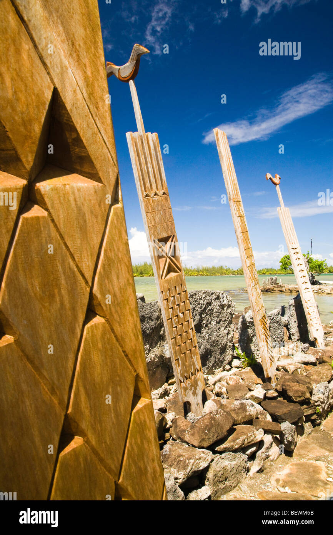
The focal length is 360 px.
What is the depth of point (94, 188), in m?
0.795
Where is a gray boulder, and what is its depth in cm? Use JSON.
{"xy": [205, 329], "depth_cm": 309.9}
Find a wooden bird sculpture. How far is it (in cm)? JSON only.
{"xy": [128, 66], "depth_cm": 225.0}
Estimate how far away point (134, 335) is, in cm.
82.4
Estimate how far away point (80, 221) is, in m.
0.778
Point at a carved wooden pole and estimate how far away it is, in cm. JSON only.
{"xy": [163, 251], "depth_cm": 232.3}
